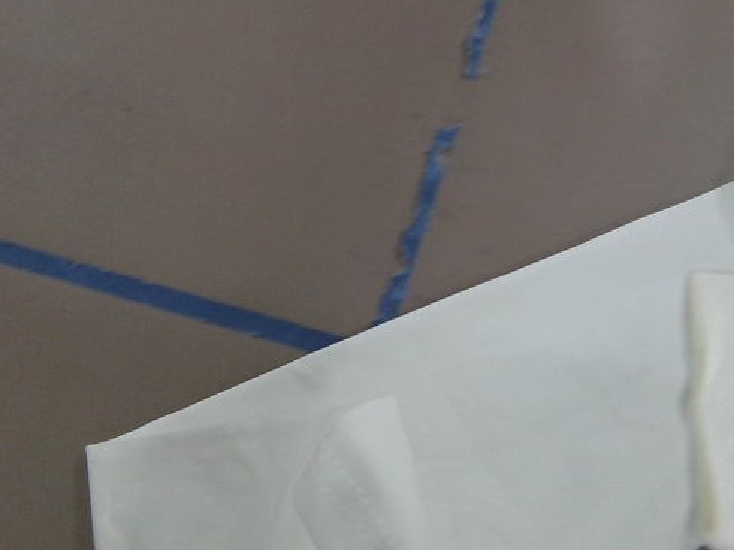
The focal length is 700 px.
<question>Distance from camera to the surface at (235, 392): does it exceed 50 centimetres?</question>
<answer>no</answer>
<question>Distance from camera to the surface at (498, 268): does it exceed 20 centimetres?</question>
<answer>yes</answer>
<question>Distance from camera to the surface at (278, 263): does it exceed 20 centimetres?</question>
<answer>yes</answer>
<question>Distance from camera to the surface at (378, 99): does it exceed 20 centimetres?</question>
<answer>yes</answer>
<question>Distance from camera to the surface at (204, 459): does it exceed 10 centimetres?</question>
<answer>yes</answer>
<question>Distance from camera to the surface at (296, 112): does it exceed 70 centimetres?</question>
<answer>no</answer>
